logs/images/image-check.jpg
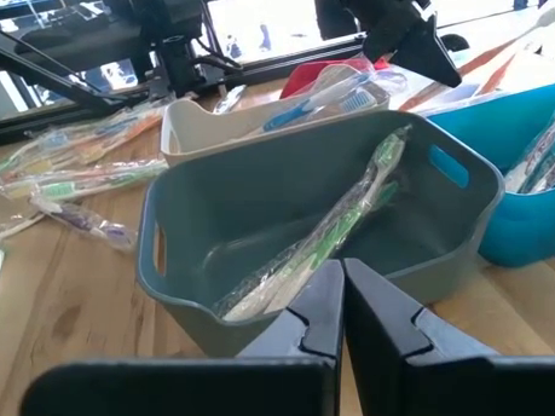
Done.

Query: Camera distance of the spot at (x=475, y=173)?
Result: The z-distance from the camera to the spot at (x=475, y=173) is 22.3 cm.
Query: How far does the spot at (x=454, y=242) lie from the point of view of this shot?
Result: The photo places the spot at (x=454, y=242) at a depth of 25.5 cm.
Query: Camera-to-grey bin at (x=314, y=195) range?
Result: The grey bin at (x=314, y=195) sits 32.2 cm from the camera.
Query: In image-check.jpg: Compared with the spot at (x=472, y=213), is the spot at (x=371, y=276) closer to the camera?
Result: yep
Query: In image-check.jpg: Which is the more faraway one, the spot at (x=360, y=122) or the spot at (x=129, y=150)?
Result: Of the pair the spot at (x=360, y=122) and the spot at (x=129, y=150), the one farther out is the spot at (x=129, y=150).
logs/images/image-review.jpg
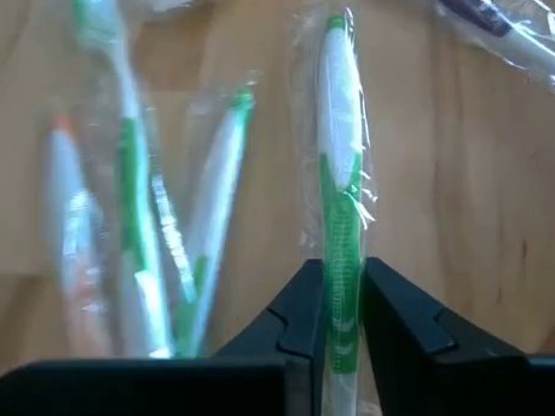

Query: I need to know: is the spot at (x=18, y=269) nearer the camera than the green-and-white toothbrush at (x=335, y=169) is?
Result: nope
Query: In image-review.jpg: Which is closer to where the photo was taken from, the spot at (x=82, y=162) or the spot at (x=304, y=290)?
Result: In the depth comparison of the spot at (x=82, y=162) and the spot at (x=304, y=290), the closer one is the spot at (x=304, y=290).
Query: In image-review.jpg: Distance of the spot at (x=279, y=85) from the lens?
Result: The range from the camera to the spot at (x=279, y=85) is 13.9 cm.
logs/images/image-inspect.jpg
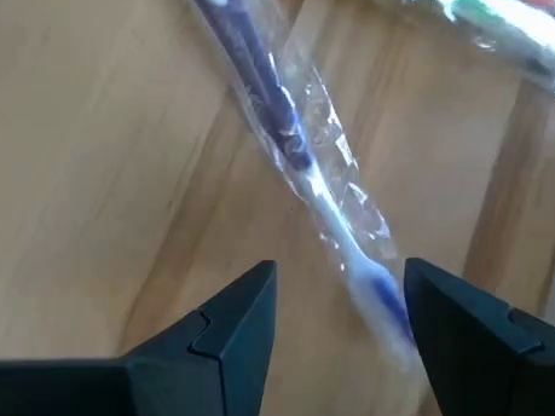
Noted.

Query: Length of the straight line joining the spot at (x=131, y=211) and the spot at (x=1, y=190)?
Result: From the spot at (x=131, y=211) to the spot at (x=1, y=190) it is 3.1 cm.
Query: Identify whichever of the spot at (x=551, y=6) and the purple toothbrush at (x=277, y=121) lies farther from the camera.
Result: Depth comparison of the spot at (x=551, y=6) and the purple toothbrush at (x=277, y=121): the farther is the spot at (x=551, y=6).
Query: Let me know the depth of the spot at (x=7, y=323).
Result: The camera is separated from the spot at (x=7, y=323) by 10.5 cm.
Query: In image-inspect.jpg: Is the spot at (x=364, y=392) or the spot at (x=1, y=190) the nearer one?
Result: Checking the spot at (x=364, y=392) against the spot at (x=1, y=190), the one with less depth is the spot at (x=1, y=190).
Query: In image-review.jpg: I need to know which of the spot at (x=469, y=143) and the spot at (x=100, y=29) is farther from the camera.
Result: Comparing the spot at (x=469, y=143) with the spot at (x=100, y=29), the object at greater depth is the spot at (x=100, y=29).
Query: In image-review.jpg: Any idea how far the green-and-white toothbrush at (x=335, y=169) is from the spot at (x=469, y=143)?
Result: Taking depth into account, the green-and-white toothbrush at (x=335, y=169) and the spot at (x=469, y=143) are 4.7 cm apart.
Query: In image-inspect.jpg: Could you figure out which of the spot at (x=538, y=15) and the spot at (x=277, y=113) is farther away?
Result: Comparing the spot at (x=277, y=113) and the spot at (x=538, y=15), the more distant object is the spot at (x=538, y=15).
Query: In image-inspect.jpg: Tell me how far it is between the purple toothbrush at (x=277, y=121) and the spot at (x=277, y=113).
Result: The purple toothbrush at (x=277, y=121) and the spot at (x=277, y=113) are 0.3 cm apart.
